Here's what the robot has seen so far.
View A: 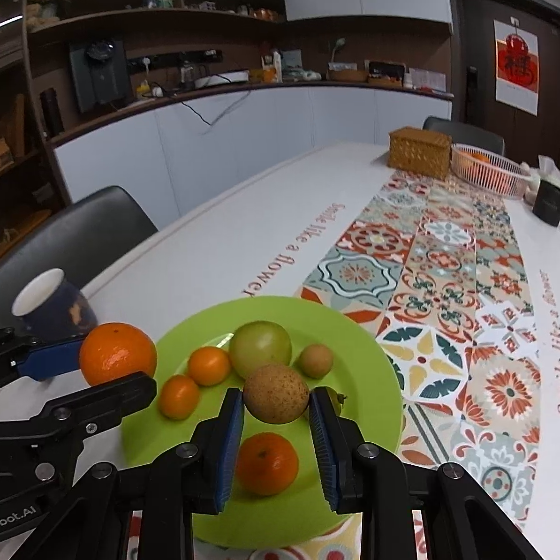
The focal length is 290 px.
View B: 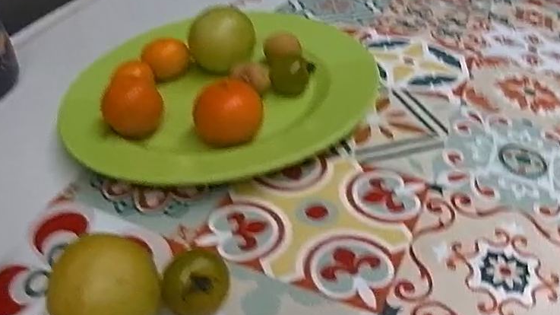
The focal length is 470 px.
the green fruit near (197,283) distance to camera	186 millimetres
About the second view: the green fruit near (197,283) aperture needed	27 millimetres
